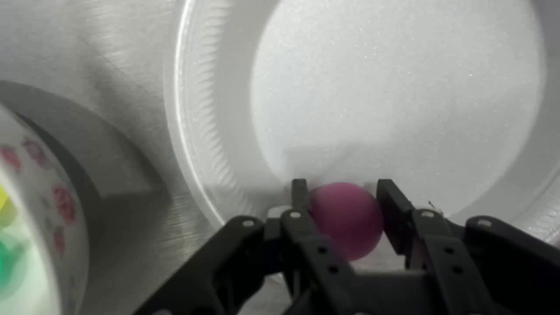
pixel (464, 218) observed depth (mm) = 192
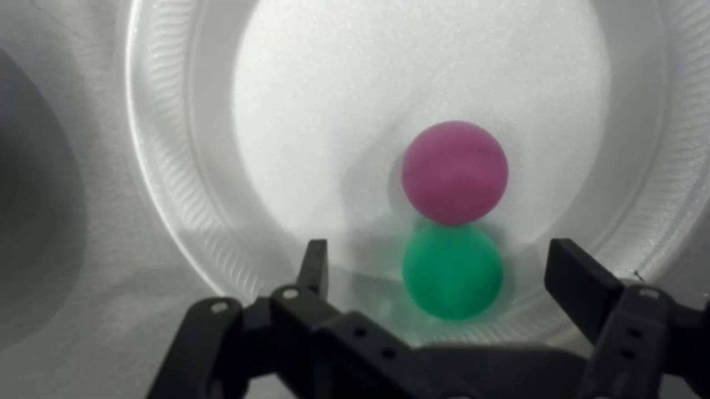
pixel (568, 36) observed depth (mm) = 160
